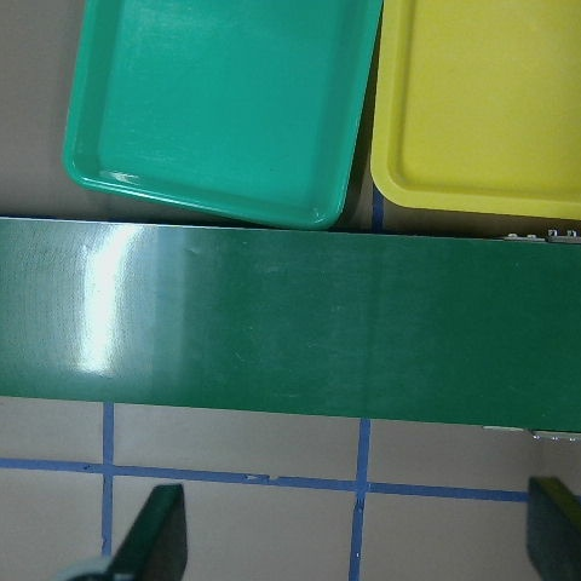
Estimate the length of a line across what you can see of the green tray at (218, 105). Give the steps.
Real span ≈ 25.2 cm
Edges: (76, 72), (358, 117)
Span in the image = √((358 - 76)² + (117 - 72)²) = 286 px
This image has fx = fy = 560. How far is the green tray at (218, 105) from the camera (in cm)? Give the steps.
Distance from the camera = focal length · real span / span in the image = 560 · 25.2 / 286 = 49.3 cm
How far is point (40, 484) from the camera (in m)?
0.553
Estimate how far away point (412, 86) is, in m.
0.499
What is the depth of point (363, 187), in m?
0.510
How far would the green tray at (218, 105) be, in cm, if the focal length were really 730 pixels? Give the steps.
Distance from the camera = focal length · real span / span in the image = 730 · 25.2 / 286 = 64.3 cm
